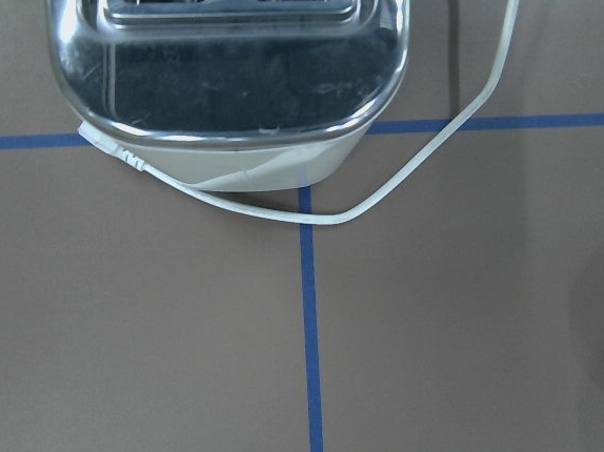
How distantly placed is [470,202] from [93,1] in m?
0.297

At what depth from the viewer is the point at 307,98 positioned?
19.9cm

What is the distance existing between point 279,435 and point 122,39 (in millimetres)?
297

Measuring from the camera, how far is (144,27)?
196 mm

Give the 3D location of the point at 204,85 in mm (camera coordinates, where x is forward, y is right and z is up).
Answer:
(197, -39, 57)

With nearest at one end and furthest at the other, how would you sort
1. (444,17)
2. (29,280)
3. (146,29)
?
(146,29), (29,280), (444,17)

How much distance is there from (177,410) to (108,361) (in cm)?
6.4

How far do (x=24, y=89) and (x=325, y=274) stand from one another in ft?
0.895

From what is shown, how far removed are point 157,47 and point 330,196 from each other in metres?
0.207

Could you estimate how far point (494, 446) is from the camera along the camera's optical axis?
0.378 meters

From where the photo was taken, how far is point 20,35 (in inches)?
14.78

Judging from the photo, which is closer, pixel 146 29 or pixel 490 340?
pixel 146 29

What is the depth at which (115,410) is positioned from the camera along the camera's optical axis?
1.199 feet

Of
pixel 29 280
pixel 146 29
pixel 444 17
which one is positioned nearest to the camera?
pixel 146 29

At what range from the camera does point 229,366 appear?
0.371 meters

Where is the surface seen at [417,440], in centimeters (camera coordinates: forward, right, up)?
(37.5, 8.8, -16.5)

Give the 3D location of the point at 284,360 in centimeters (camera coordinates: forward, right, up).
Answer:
(37.3, -1.3, -10.2)

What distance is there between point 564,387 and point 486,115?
0.222 meters

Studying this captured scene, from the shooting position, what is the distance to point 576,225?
1.274 ft

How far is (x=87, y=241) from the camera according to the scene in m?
0.370

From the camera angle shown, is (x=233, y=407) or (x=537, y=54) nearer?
(x=233, y=407)

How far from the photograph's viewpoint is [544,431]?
1.247 ft

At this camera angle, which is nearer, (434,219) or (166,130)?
(166,130)
